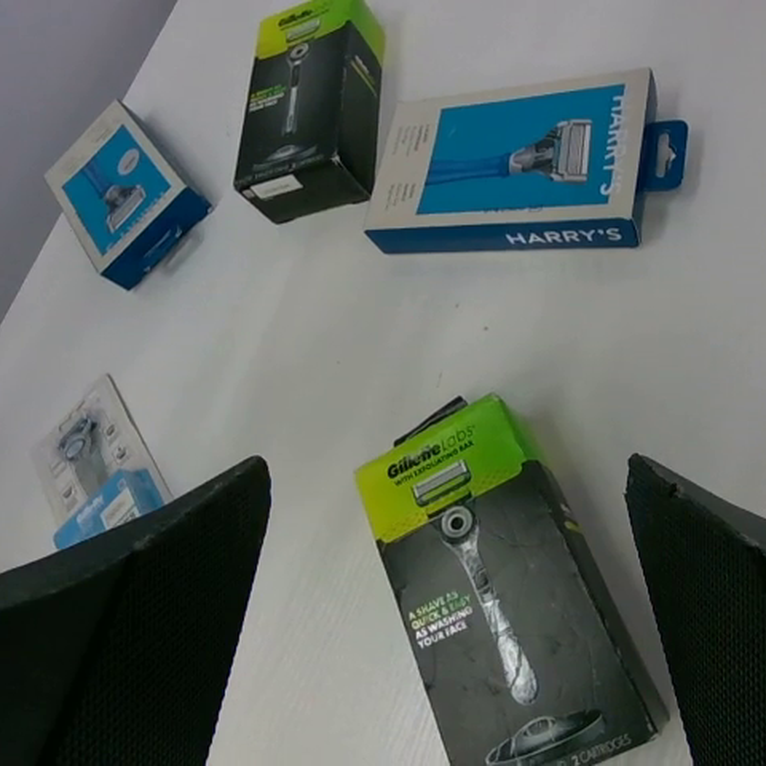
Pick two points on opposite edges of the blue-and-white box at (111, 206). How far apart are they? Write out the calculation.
True span: about 11.0 cm
Edge pixels: (80, 238), (162, 156)
Span in the image = sqrt((162 - 80)^2 + (238 - 156)^2) = 116 px
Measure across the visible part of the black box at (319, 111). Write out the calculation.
True span: about 10.7 cm
Edge pixels: (248, 106), (377, 116)
Span in the image = sqrt((377 - 248)^2 + (116 - 106)^2) = 129 px
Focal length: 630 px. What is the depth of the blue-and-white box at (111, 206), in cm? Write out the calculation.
Depth = focal length * true span / span in the image = 630 * 11.0 / 116 = 59.7 cm
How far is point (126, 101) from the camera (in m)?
0.696
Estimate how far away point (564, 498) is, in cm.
34.4
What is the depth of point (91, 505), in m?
0.484
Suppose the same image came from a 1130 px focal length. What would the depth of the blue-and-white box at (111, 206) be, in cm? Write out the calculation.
Depth = focal length * true span / span in the image = 1130 * 11.0 / 116 = 107.2 cm
